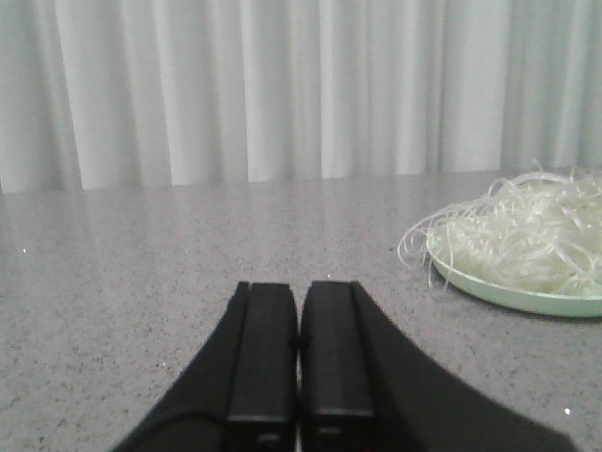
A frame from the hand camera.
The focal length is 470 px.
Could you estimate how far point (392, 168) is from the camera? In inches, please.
Close to 32.3 in.
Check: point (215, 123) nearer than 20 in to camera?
no
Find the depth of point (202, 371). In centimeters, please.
Maybe 7.9 cm.
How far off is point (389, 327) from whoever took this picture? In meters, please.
Depth: 0.092 m.
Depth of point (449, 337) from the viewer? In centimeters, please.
It's 32.4 cm away.
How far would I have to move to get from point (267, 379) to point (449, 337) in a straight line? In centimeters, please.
Roughly 27.1 cm.
